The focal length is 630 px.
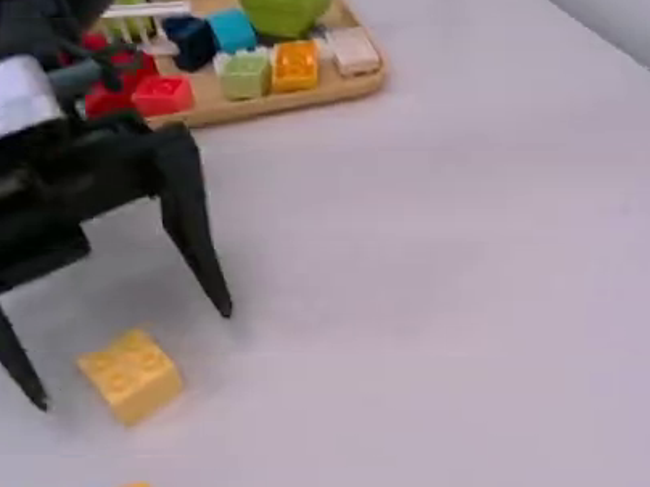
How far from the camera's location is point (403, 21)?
609mm

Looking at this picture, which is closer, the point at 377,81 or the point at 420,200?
the point at 420,200

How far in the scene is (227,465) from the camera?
259mm

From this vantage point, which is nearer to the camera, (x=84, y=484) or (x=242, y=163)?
(x=84, y=484)

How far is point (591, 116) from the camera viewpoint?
0.449 metres

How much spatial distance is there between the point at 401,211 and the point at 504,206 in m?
0.061

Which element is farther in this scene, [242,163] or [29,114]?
[242,163]

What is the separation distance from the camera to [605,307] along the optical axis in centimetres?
30.7

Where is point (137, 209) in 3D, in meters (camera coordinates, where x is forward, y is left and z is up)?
(0.410, 0.119, 0.021)

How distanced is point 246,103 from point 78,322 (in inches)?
8.53

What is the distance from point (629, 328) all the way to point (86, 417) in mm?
259

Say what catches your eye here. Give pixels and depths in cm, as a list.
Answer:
- light green block [243,73]: 49.1 cm
- orange block [296,68]: 49.7 cm

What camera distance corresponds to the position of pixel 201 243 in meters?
0.290

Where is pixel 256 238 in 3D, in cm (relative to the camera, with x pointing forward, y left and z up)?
(37.6, 4.0, 0.2)

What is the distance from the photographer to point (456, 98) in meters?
0.485

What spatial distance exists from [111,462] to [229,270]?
12.6cm

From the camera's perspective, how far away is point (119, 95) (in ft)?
1.574

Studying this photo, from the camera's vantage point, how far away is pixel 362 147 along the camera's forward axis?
0.444 meters
